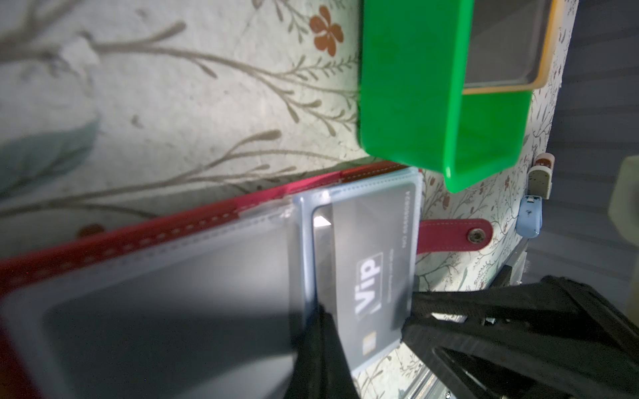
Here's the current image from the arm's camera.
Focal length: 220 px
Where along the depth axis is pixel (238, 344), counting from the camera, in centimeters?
6.6 centimeters
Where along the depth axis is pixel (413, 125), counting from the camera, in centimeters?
7.1 centimeters
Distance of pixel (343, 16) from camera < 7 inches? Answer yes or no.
Yes
